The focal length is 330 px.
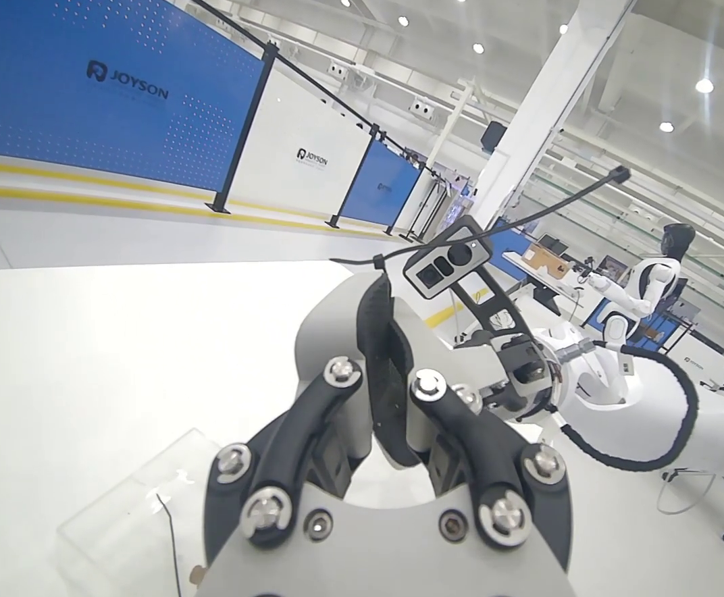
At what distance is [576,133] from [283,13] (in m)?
4.817

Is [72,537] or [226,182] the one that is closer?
[72,537]

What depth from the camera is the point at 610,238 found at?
4632mm

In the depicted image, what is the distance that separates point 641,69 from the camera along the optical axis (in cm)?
351.6

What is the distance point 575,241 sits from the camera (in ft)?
16.080

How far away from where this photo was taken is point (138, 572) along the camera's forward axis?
0.584ft

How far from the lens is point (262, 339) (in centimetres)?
41.7

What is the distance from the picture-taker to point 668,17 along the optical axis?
278.1 cm

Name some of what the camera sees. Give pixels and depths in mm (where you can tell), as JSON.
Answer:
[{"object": "zip tie", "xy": [552, 209]}, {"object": "white pillar", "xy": [554, 77], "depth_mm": 3265}]

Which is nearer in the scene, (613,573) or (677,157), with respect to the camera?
(613,573)

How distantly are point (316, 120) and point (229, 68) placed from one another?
2.800 feet

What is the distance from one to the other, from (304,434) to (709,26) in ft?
16.604

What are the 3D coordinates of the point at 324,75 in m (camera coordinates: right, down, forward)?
(-0.608, -3.554, 5.085)

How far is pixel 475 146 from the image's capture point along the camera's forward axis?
519.6cm

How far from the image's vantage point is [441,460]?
0.082 m

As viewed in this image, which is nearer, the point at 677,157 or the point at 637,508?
the point at 637,508

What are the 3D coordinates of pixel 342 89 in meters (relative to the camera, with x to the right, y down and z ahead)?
(-0.331, -3.387, 5.175)

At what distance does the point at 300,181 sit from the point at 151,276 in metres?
2.738
